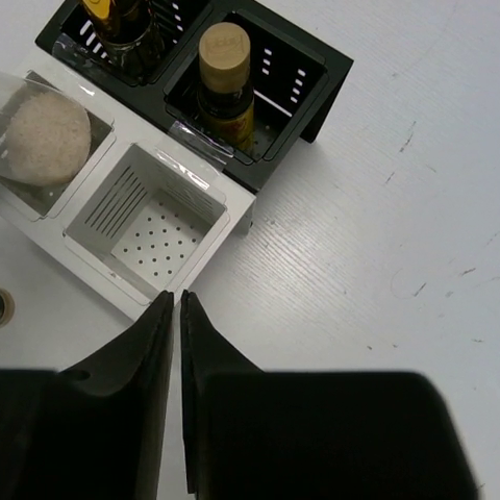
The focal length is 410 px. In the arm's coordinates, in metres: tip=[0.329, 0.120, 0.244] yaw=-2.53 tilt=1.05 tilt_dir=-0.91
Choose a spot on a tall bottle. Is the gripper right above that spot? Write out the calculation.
Tall bottle: pixel (126, 26)
Going straight down, the gripper lands at: (209, 314)
Error right in the picture ≈ -0.045 m
Error up in the picture ≈ 0.173 m
Picture right, in the arm's axes = (cos(yaw), sin(yaw)) = (cos(-2.53), sin(-2.53)) = (-0.819, -0.574)
Picture up, in the arm's axes = (-sin(yaw), cos(yaw)) = (0.574, -0.819)
Move = error right × picture right + error up × picture up = -0.045 × (-0.819, -0.574) + 0.173 × (0.574, -0.819) = (0.136, -0.116) m
Target = tip + move = (0.329, 0.120) + (0.136, -0.116) = (0.465, 0.004) m
Length of the move = √(0.136² + (-0.116)²) = 0.179 m
Lined up (within 0.02 m)? 0.179 ≥ 0.02, so no
